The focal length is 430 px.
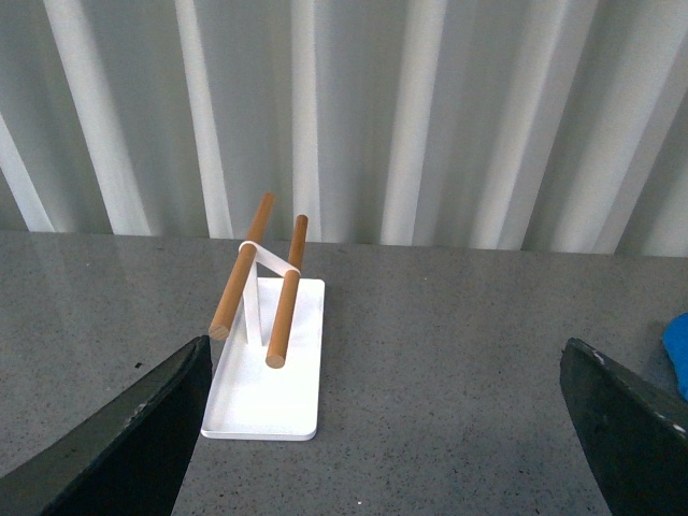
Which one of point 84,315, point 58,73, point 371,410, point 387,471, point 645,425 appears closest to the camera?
point 645,425

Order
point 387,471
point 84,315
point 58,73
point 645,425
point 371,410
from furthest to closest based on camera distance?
point 58,73
point 84,315
point 371,410
point 387,471
point 645,425

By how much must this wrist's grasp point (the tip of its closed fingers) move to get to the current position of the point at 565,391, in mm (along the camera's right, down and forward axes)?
(42, 8, -3)

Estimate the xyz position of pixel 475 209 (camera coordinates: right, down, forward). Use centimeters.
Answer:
(21.9, -9.2, 71.3)

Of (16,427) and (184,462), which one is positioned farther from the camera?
(16,427)

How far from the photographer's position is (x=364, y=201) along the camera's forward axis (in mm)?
706

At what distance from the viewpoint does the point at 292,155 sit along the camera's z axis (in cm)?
64.9

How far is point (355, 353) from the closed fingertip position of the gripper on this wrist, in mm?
396

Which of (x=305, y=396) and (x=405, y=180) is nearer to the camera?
(x=305, y=396)

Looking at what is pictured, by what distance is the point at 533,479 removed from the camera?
0.37 meters

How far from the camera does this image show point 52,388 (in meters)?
0.43

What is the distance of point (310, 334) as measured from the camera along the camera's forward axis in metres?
0.51

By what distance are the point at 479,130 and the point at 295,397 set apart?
47.1 centimetres

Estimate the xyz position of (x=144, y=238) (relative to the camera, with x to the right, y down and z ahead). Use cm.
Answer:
(-32.4, -4.3, 69.4)

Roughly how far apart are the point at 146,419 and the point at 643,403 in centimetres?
8.7

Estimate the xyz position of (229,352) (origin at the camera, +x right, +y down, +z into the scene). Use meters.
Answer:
(-0.127, 0.097, 0.476)

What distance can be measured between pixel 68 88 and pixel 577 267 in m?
0.81

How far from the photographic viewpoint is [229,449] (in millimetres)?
380

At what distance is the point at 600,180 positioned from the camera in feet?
2.15

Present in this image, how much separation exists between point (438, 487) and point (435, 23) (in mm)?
517

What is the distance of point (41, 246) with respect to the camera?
2.157 feet

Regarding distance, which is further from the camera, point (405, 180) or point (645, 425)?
point (405, 180)

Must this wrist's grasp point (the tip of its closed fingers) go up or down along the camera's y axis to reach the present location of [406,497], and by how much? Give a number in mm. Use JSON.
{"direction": "down", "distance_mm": 170}

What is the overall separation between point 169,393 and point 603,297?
670mm

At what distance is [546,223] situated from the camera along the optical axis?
742 millimetres

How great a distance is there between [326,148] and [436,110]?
0.16m

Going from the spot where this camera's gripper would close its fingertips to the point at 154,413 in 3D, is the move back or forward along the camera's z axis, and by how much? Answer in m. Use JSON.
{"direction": "back", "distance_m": 0.028}
